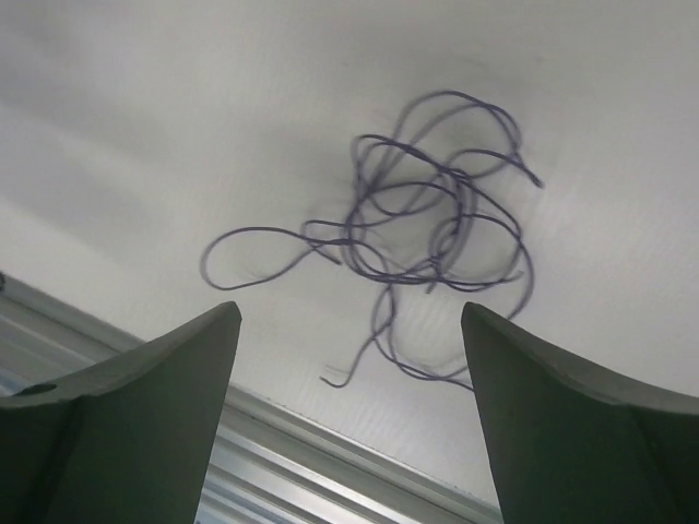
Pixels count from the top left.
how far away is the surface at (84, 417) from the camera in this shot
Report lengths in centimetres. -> 6.5 centimetres
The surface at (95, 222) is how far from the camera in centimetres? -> 29.3 centimetres
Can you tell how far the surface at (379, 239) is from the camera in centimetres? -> 25.2 centimetres
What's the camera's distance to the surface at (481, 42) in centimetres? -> 21.3 centimetres
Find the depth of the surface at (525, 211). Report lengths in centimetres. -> 23.0 centimetres
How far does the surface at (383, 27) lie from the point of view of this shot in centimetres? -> 22.0 centimetres
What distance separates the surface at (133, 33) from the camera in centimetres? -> 25.0 centimetres
